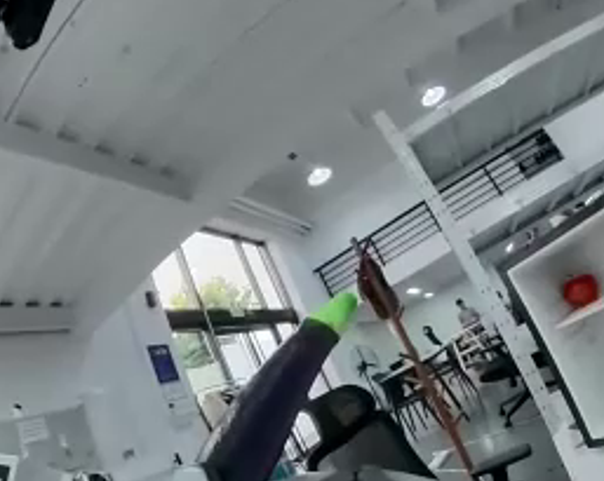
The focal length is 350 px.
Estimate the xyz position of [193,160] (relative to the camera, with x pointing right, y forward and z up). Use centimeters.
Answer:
(-71.8, 237.1, 53.4)

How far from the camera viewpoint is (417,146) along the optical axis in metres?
1.304

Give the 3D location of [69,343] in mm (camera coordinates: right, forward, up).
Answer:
(-2113, 2889, -854)

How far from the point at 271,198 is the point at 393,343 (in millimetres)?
3510

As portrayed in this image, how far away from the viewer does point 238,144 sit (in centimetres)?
229.5

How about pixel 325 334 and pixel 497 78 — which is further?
pixel 497 78

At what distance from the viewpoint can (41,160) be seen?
1574 mm

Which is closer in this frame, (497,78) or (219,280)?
(497,78)

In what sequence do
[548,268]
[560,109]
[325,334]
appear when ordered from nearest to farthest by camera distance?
[325,334] → [548,268] → [560,109]

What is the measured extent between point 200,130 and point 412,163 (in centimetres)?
146.2

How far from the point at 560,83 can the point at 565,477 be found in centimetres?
177.6

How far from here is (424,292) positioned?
6110 millimetres

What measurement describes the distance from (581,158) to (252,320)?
525.9 centimetres

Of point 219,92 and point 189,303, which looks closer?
point 219,92

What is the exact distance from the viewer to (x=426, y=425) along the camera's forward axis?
321.2 centimetres

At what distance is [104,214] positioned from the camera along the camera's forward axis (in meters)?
2.414

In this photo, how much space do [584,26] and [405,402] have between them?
3.335 metres

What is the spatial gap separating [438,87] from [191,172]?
3.522 metres

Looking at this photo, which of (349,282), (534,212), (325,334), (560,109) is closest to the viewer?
(325,334)

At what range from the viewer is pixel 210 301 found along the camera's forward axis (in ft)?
16.649

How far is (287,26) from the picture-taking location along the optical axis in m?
1.795

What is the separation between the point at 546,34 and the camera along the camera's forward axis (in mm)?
3694

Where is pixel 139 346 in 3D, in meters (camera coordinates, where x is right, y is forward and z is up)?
(-1.721, 3.523, -1.058)
